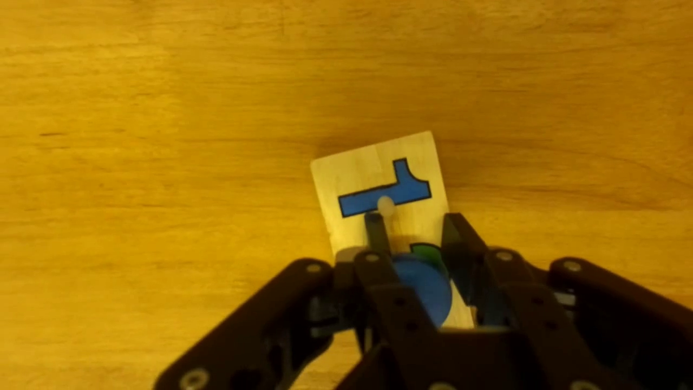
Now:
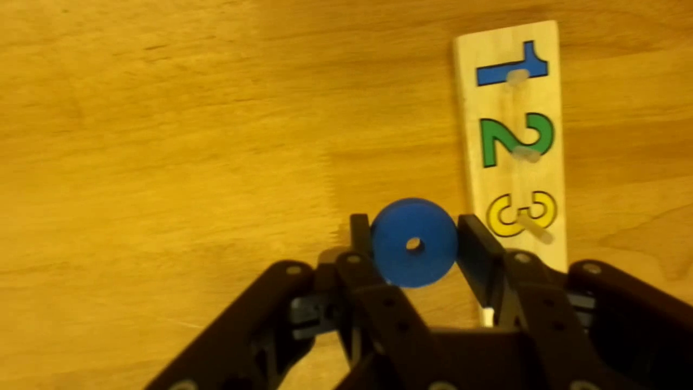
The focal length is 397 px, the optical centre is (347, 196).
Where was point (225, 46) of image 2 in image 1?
[134, 142]
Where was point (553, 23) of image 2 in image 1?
moved
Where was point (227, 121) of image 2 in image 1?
[128, 227]
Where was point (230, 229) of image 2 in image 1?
[118, 351]
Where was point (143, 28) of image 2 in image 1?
[40, 110]
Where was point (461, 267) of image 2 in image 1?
on the gripper
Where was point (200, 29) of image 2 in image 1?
[107, 120]
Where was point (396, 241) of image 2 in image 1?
moved
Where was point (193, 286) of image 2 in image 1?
out of view
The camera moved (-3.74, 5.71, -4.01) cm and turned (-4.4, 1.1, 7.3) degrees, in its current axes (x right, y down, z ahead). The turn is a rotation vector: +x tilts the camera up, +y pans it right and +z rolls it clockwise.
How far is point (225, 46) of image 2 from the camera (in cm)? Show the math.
In image 1: (134, 142)
Lens distortion: small
Corrected for the turn = (134, 142) rotated by (4.4, -1.1, -7.3) degrees = (114, 139)
Shift in x = 114 - 225 = -111 px
Pixels from centre = 114 - 347 = -233 px
Depth = (focal length * move right - pixels from centre * move ahead) / shift = (397 * (-3.74) - (-233) * (-4.01)) / (-111) = (-1484.78 - 934.33) / (-111) = -2419.11 / (-111) = 21.8 cm
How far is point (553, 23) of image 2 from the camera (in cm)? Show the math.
In image 1: it moved, so can't triangulate
Depth by eye ~ 21.0 cm
